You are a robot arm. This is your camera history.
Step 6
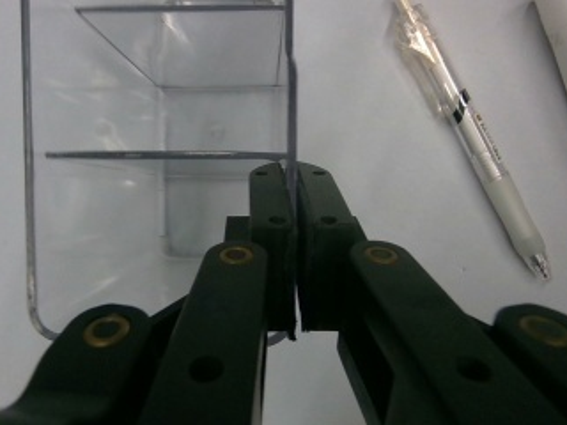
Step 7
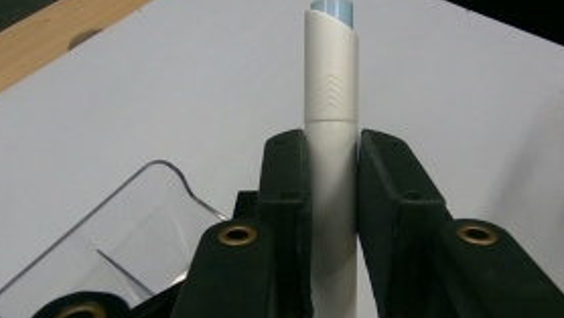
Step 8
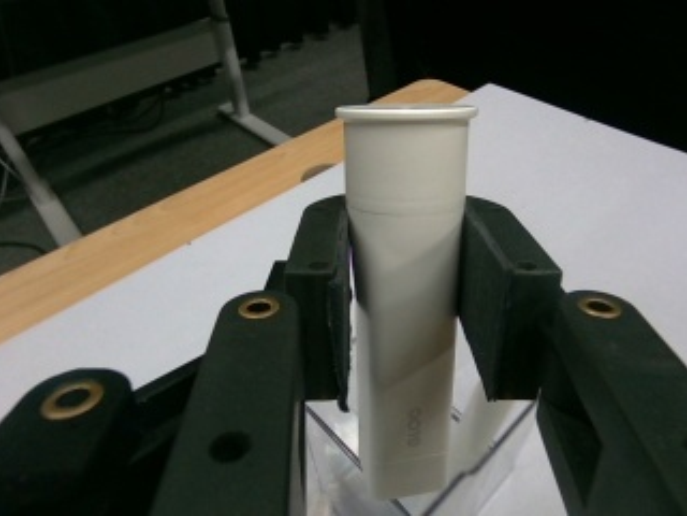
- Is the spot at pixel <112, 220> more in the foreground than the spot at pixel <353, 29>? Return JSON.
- {"answer": true}
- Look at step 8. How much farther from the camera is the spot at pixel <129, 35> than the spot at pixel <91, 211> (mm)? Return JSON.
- {"answer_mm": 226}
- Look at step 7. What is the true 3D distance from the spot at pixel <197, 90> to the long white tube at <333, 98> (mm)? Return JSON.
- {"answer_mm": 294}
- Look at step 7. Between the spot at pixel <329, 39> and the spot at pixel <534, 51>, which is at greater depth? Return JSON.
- {"answer": "spot at pixel <534, 51>"}
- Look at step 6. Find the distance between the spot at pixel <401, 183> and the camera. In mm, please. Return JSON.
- {"answer_mm": 185}
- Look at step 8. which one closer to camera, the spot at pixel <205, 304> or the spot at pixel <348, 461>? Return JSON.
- {"answer": "spot at pixel <348, 461>"}
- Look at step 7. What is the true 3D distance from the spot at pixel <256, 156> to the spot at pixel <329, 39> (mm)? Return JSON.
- {"answer_mm": 237}
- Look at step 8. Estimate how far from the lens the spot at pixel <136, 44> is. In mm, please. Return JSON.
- {"answer_mm": 1491}
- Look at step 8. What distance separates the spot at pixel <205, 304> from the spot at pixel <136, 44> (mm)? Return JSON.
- {"answer_mm": 1459}
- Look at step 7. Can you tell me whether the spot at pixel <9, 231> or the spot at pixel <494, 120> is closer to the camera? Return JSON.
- {"answer": "spot at pixel <9, 231>"}
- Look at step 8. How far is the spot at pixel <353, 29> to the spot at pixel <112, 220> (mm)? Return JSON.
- {"answer_mm": 1780}
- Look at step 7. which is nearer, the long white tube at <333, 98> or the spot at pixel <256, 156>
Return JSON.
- {"answer": "long white tube at <333, 98>"}
